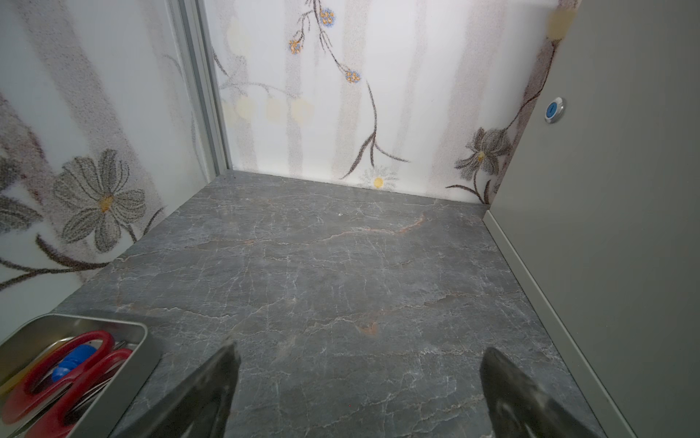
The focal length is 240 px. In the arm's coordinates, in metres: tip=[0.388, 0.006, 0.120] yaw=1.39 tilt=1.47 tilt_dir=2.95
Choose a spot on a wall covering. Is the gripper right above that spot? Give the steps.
Wall covering: pixel (385, 95)
Where the gripper would land: below the picture
Gap right in the picture ≈ 0.050 m
Gap up in the picture ≈ 0.410 m
Picture right, in the arm's axes = (cos(yaw), sin(yaw)) = (cos(1.39), sin(1.39)) = (0.180, 0.984)
Picture up, in the arm's axes = (-sin(yaw), cos(yaw)) = (-0.984, 0.180)
Move = gap right · picture right + gap up · picture up = 0.050 · (0.180, 0.984) + 0.410 · (-0.984, 0.180) = (-0.394, 0.123) m
New position = tip + move = (0.388, 0.006) + (-0.394, 0.123) = (-0.006, 0.129) m
Distance to move = √((-0.394)² + 0.123²) = 0.413 m
Lined up (within 0.02 m)? 0.413 ≥ 0.02, so no
